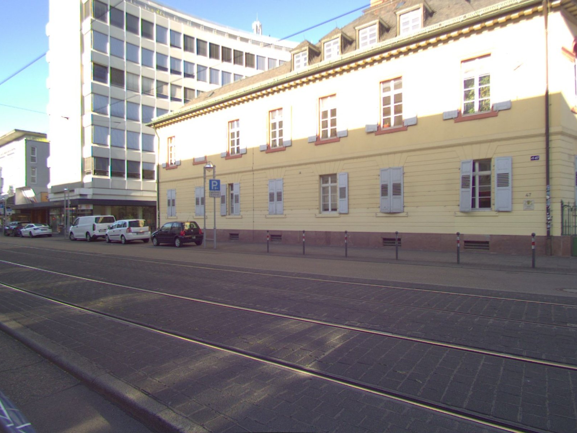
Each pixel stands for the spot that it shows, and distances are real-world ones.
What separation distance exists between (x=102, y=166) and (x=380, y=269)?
35725mm

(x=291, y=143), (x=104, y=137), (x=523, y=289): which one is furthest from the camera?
(x=104, y=137)

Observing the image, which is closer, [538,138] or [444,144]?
[538,138]

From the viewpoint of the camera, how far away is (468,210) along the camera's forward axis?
14.5 metres

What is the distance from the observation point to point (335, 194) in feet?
63.1

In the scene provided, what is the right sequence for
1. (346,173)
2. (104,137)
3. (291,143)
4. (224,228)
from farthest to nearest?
(104,137)
(224,228)
(291,143)
(346,173)

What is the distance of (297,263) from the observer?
12441 mm

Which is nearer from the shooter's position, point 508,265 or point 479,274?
point 479,274

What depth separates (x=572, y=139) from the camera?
44.1 ft

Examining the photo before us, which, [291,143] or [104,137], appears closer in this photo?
[291,143]

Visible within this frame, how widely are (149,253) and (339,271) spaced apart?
11017 millimetres

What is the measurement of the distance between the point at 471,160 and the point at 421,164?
2025 millimetres

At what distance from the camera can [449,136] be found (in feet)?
49.6

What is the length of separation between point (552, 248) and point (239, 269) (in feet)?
36.2

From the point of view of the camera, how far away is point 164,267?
11130mm

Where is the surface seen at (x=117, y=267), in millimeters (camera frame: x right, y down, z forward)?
(-5410, 1568, 11220)

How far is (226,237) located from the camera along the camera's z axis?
2360 cm

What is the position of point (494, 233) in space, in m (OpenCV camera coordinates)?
(8.00, 0.63, 14.15)

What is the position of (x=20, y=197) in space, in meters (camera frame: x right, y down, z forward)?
(-39.50, -2.73, 52.08)

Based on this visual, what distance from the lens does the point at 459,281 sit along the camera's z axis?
853 cm

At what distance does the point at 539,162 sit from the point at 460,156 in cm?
267

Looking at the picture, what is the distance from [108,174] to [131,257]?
2642 centimetres

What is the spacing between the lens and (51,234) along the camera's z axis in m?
36.2
